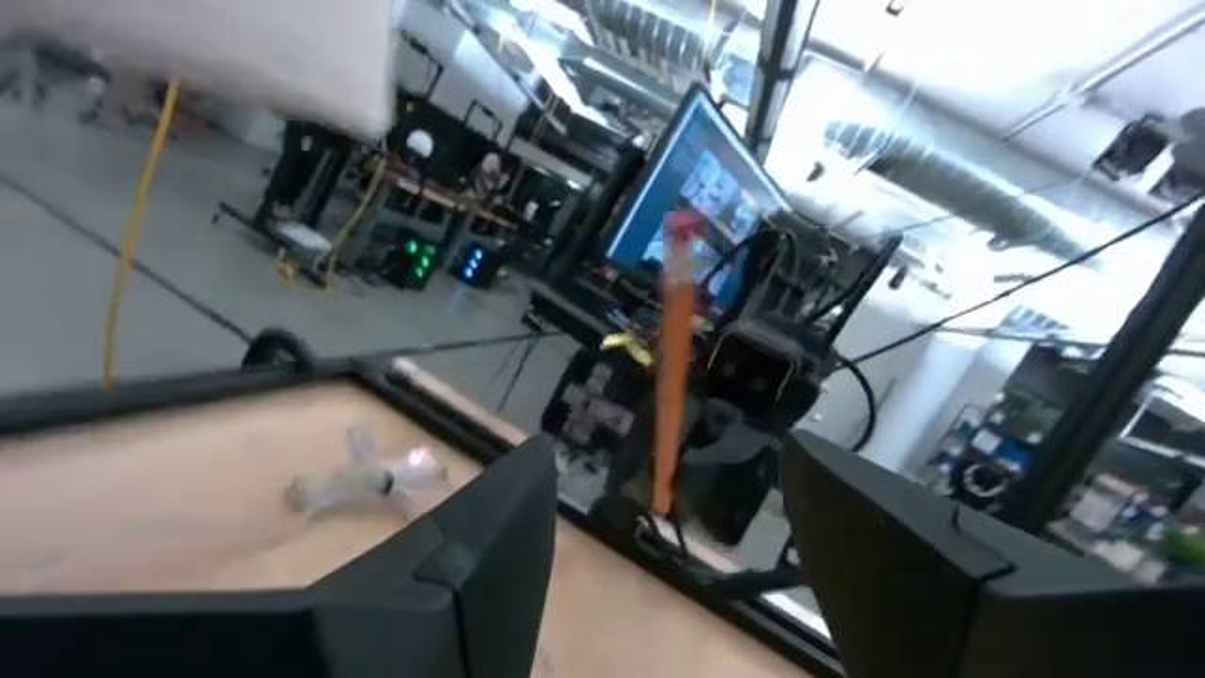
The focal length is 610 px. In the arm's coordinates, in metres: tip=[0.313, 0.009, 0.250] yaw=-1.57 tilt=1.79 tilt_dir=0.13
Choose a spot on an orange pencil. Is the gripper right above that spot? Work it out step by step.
Orange pencil: at (671, 403)
Where the gripper would land: below the image
Error right in the image ≈ 0.033 m
Error up in the image ≈ 0.194 m
Image right, in the arm's axes = (cos(yaw), sin(yaw)) = (cos(-1.57), sin(-1.57)) = (0.001, -1.000)
Image up, in the arm's axes = (-sin(yaw), cos(yaw)) = (1.000, 0.001)
Move = error right × image right + error up × image up = 0.033 × (0.001, -1.000) + 0.194 × (1.000, 0.001) = (0.194, -0.033) m
Goal = tip + move = (0.313, 0.009) + (0.194, -0.033) = (0.507, -0.024) m
Length of the move = √(0.194² + (-0.033)²) = 0.197 m
Lined up (within 0.02 m)? 0.197 ≥ 0.02, so no
